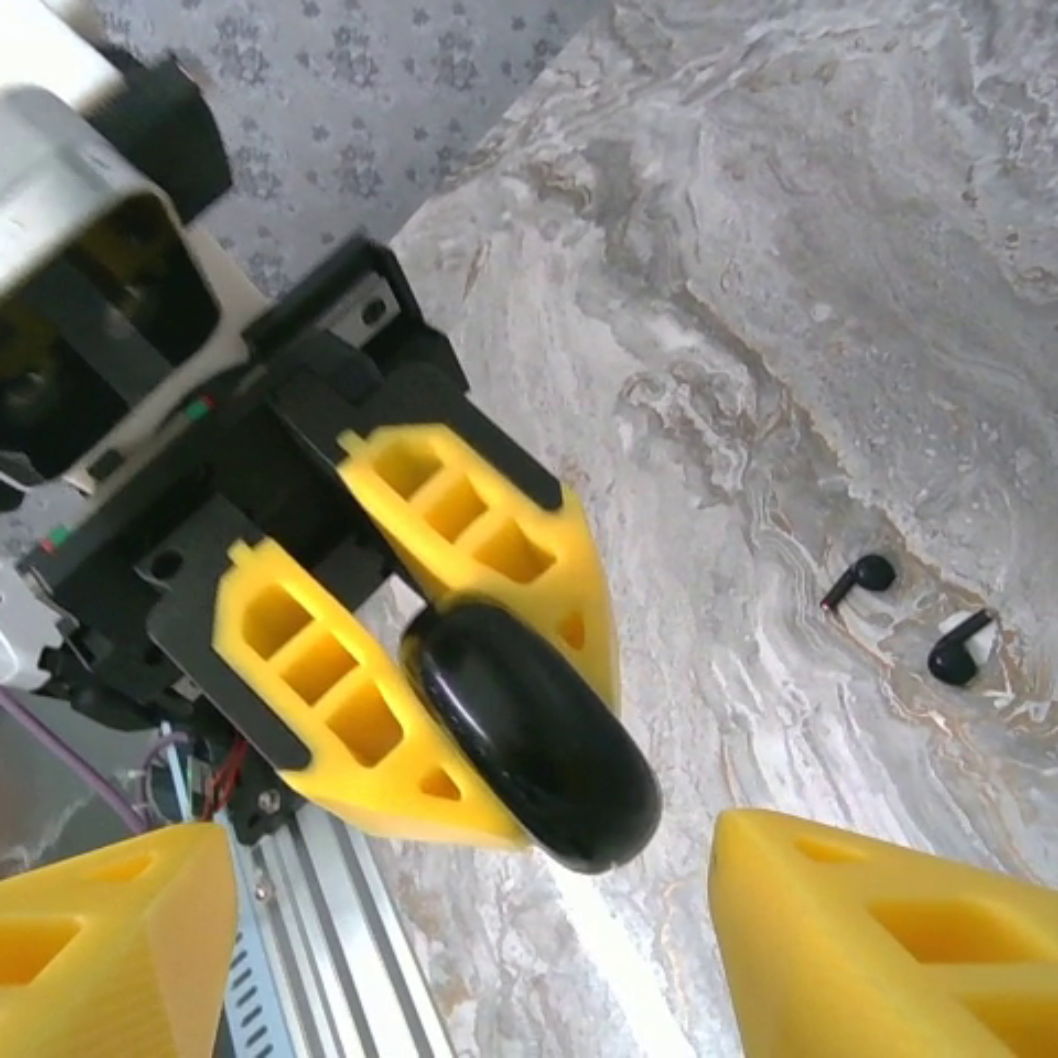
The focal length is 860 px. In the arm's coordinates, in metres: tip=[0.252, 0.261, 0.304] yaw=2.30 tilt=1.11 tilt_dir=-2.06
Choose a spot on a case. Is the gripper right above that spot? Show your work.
Case: pixel (538, 741)
Where the gripper would land: (619, 898)
Gap right in the image ≈ -0.002 m
Gap up in the image ≈ 0.018 m
Image right, in the arm's axes = (cos(yaw), sin(yaw)) = (cos(2.30), sin(2.30)) = (-0.666, 0.746)
Image up, in the arm's axes = (-sin(yaw), cos(yaw)) = (-0.746, -0.666)
Move = gap right × image right + gap up × image up = -0.002 × (-0.666, 0.746) + 0.018 × (-0.746, -0.666) = (-0.012, -0.013) m
Target = tip + move = (0.252, 0.261) + (-0.012, -0.013) = (0.240, 0.248) m
Length of the move = √((-0.012)² + (-0.013)²) = 0.018 m
Lined up (within 0.02 m)? 0.018 < 0.02, so yes
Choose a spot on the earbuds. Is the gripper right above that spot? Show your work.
Earbuds: pixel (856, 576)
Where the gripper would land: (619, 898)
Gap right in the image ≈ 0.011 m
Gap up in the image ≈ 0.154 m
Image right, in the arm's axes = (cos(yaw), sin(yaw)) = (cos(2.30), sin(2.30)) = (-0.666, 0.746)
Image up, in the arm's axes = (-sin(yaw), cos(yaw)) = (-0.746, -0.666)
Move = gap right × image right + gap up × image up = 0.011 × (-0.666, 0.746) + 0.154 × (-0.746, -0.666) = (-0.122, -0.094) m
Target = tip + move = (0.252, 0.261) + (-0.122, -0.094) = (0.130, 0.167) m
Length of the move = √((-0.122)² + (-0.094)²) = 0.154 m
Lined up (within 0.02 m)? 0.154 ≥ 0.02, so no
